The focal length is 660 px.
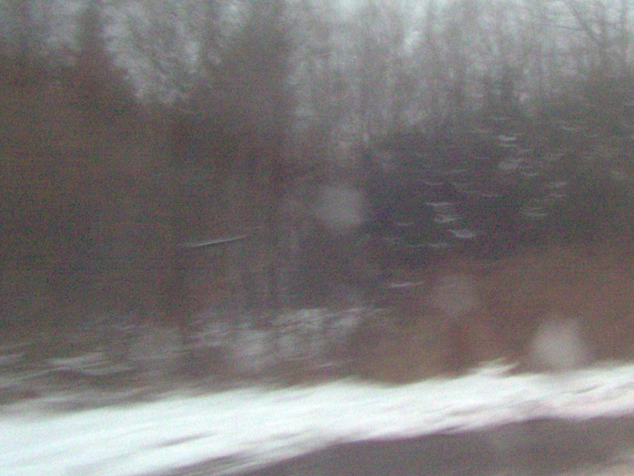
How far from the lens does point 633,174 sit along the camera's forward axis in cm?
1034

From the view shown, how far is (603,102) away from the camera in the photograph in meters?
12.0

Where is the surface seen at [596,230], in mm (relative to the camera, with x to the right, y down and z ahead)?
(4933, -137, 11245)

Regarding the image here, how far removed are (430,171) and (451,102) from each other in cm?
253

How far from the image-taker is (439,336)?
7492mm

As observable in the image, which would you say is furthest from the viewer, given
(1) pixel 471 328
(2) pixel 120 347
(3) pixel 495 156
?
(3) pixel 495 156

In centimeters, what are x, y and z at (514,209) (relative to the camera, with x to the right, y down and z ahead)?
(327, -45, 1060)

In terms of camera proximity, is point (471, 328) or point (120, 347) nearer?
point (120, 347)

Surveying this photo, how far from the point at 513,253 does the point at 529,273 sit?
0.35m

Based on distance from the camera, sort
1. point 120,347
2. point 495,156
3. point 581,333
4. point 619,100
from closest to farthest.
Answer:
point 120,347
point 581,333
point 495,156
point 619,100

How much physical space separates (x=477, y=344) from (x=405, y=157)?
5303mm

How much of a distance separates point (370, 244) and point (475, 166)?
3.10 meters

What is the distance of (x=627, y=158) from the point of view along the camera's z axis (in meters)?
11.1

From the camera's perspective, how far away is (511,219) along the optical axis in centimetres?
1030

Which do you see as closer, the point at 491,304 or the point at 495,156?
the point at 491,304

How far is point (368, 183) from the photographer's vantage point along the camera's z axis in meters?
10.9

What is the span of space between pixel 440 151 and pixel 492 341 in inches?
204

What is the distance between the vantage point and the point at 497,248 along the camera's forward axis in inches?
396

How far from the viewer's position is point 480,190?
10.5 meters

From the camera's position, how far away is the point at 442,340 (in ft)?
24.8

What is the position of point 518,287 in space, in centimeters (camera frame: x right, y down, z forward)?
(234, 55, 745)

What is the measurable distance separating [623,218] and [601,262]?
2.14m

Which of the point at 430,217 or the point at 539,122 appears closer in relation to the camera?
the point at 430,217
